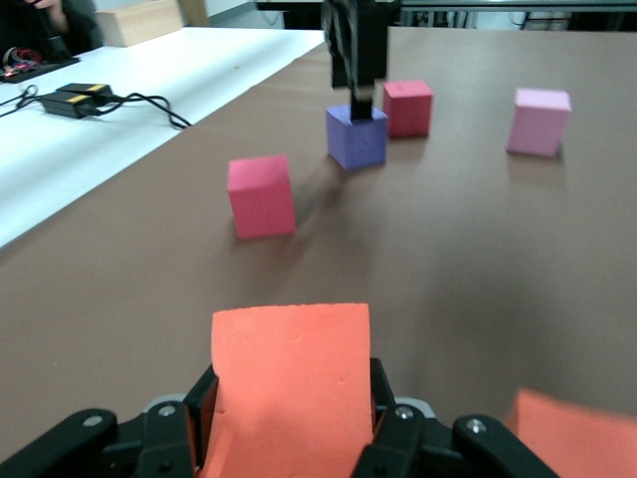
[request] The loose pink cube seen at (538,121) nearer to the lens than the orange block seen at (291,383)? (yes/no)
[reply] no
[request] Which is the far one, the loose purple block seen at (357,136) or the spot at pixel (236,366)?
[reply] the loose purple block seen at (357,136)
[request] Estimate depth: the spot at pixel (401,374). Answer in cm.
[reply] 27.5 cm
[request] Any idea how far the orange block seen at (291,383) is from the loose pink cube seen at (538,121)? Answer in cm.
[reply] 48.2 cm
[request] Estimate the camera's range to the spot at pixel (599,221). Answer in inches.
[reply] 15.3 in
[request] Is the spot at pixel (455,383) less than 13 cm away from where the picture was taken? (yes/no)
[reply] no
